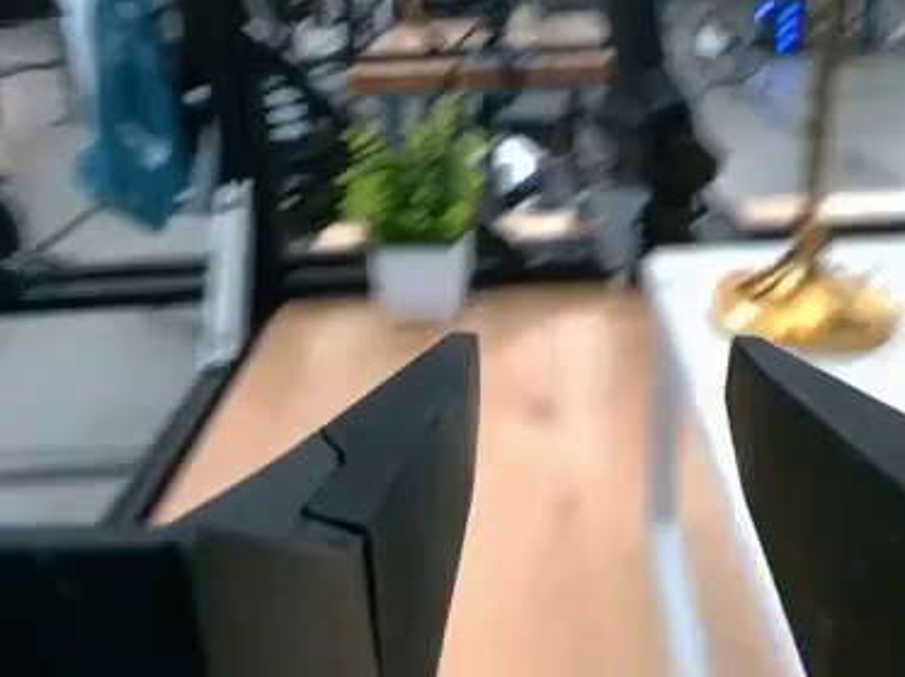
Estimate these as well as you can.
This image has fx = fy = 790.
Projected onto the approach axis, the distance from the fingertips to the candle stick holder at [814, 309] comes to 15.6cm.
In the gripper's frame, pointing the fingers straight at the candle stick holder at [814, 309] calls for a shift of 8.7cm to the right and 6.7cm down.
